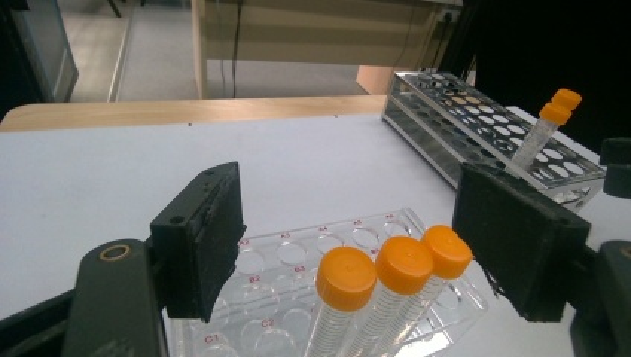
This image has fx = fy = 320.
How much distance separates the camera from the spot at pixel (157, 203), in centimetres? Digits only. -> 28.4
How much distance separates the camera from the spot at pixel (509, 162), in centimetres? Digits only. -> 30.1
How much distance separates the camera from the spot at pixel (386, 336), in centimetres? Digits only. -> 15.6
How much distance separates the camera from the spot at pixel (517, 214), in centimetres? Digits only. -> 7.8
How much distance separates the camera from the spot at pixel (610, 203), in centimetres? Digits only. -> 41.0
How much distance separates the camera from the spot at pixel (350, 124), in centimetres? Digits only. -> 45.9
